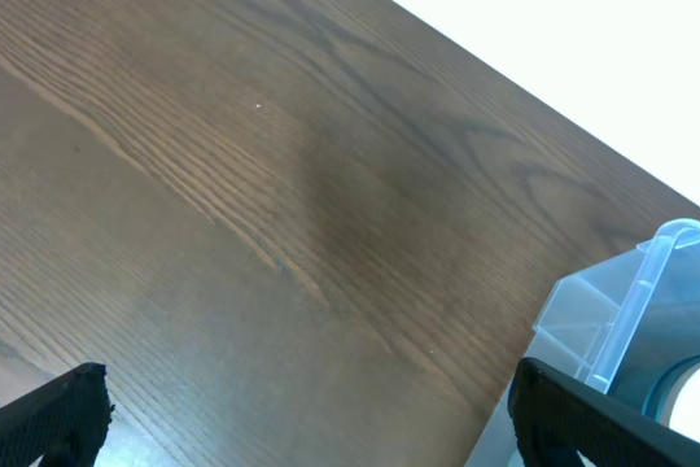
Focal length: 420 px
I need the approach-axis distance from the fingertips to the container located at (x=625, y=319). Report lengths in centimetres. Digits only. 16.0
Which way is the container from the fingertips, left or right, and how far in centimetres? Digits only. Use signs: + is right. +22.3
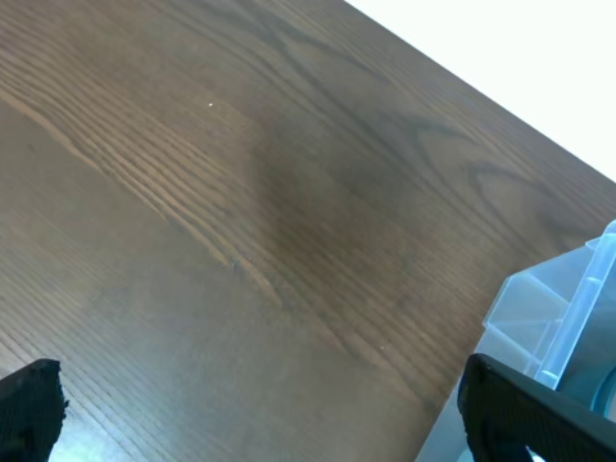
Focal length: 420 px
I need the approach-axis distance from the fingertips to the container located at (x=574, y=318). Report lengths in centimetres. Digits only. 15.9
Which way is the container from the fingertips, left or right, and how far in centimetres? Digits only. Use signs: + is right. +22.2
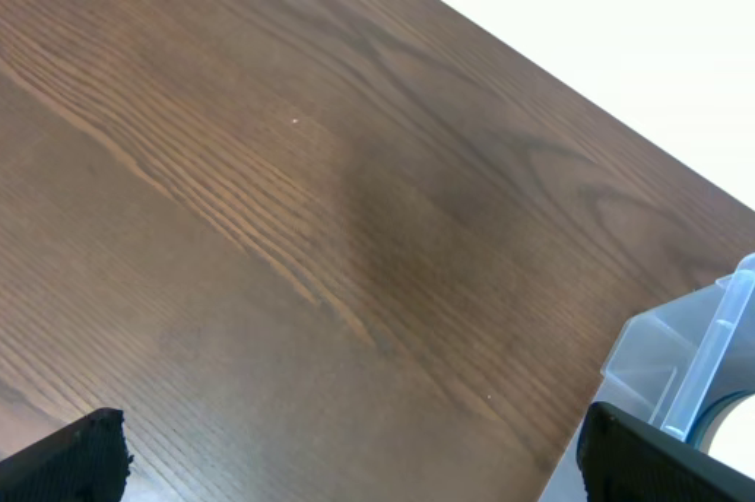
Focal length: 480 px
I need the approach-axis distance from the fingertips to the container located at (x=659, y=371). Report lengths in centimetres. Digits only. 18.9
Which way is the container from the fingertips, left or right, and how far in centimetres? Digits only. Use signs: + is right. +21.8
